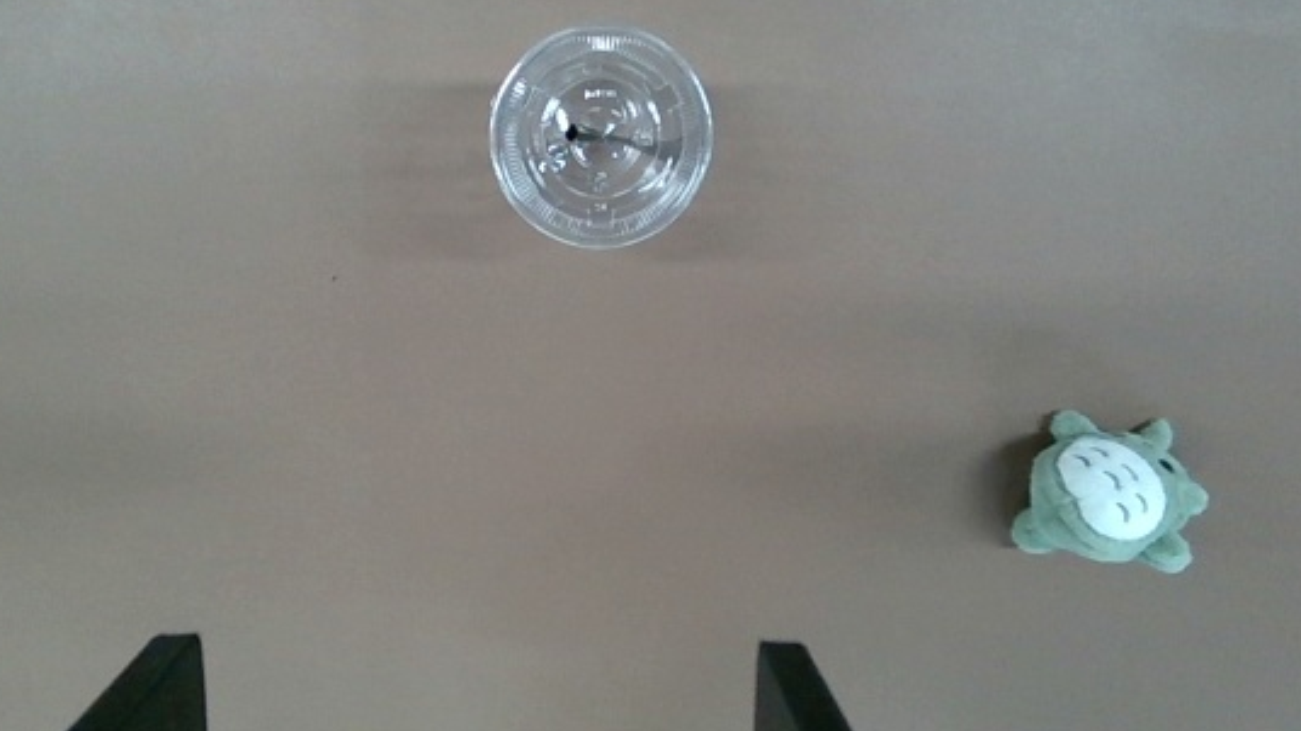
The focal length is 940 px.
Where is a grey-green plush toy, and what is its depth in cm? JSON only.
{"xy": [1115, 499], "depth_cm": 54.2}
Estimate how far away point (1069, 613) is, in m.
0.625
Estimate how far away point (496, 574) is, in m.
0.622
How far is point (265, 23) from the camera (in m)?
0.545
